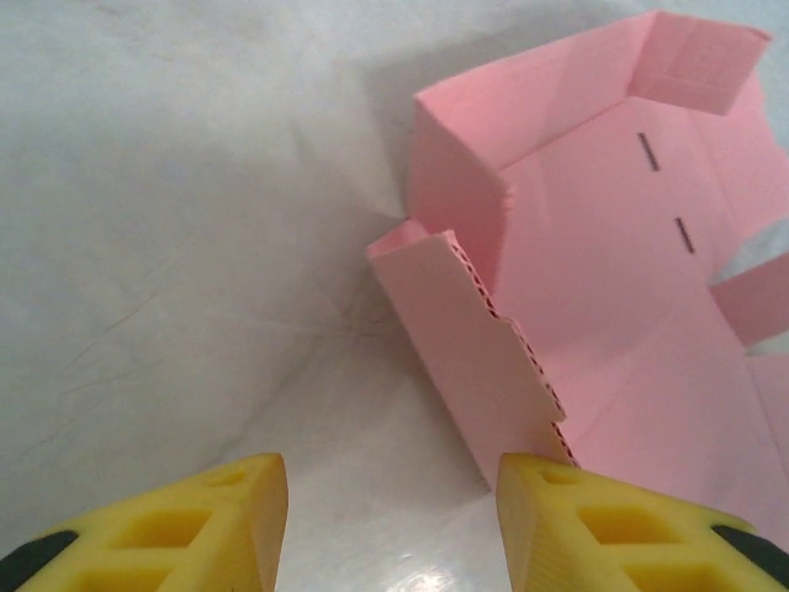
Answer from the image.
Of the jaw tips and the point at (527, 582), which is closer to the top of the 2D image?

The jaw tips

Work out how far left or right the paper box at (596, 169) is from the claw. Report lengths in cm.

Right 9.0 cm

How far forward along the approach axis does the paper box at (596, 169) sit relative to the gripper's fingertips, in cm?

14.3 cm

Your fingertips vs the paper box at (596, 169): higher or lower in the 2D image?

Lower

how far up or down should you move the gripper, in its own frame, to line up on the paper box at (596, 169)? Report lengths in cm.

Up 3.1 cm

